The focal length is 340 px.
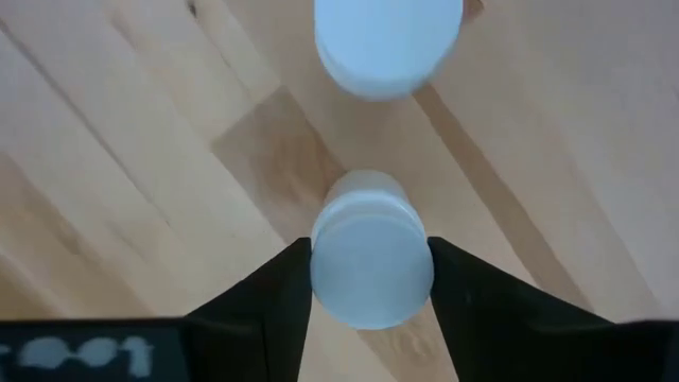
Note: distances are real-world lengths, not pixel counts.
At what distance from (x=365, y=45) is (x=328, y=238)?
5.1 centimetres

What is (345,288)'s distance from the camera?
9.7cm

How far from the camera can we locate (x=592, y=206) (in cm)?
16.2

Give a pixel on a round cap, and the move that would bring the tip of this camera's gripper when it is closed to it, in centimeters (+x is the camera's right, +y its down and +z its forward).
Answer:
[370,264], offset (-0.2, 0.0, -1.4)

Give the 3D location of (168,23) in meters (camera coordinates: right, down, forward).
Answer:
(-0.077, -0.076, 0.151)

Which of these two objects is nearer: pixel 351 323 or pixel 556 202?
pixel 351 323

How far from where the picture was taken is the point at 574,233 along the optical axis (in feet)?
0.54

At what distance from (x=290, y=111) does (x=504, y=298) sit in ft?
0.40

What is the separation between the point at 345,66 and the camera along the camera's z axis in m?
0.09

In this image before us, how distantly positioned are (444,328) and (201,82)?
142mm

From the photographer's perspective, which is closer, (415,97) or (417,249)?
(417,249)

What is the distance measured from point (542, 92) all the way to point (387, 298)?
0.390ft

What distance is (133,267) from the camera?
182mm

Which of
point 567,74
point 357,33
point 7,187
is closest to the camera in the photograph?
point 357,33

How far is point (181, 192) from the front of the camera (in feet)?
0.56

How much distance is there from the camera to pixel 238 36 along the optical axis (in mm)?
151

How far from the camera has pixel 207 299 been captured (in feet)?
0.61

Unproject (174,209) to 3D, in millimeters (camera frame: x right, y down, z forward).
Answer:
(-85, 7, 173)
